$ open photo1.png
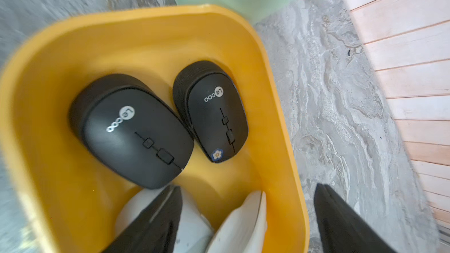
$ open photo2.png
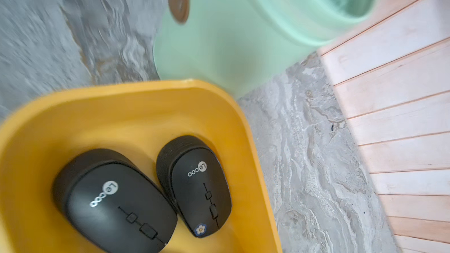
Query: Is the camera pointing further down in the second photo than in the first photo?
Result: no
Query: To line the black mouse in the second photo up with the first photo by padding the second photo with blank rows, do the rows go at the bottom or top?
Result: bottom
